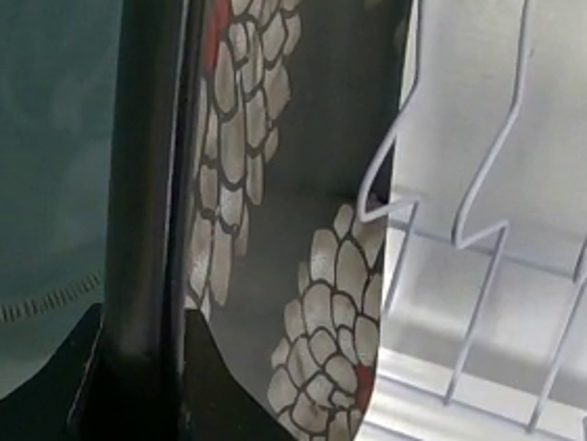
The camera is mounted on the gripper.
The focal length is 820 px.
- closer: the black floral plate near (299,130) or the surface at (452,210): the black floral plate near (299,130)
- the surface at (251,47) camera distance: 6.7 in
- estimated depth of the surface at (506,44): 11.9 in
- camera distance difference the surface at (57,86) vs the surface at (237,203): 1.8 in
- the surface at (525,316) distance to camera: 12.8 in
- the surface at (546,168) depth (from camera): 12.2 in
